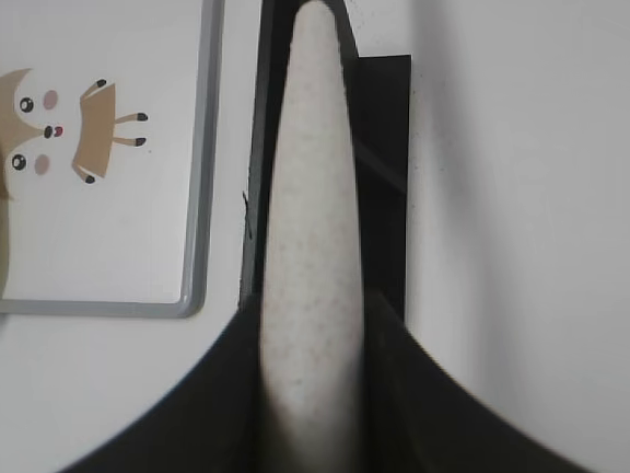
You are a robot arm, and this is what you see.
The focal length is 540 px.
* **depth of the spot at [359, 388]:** 3.7 in.
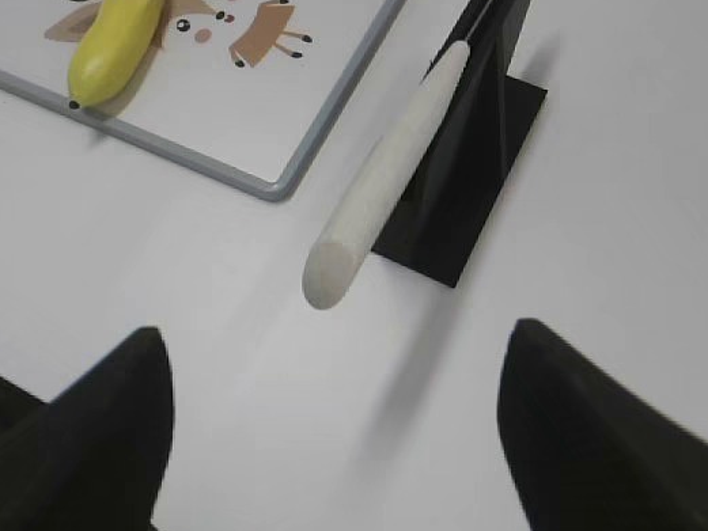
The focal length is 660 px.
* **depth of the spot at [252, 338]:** 14.5 in.
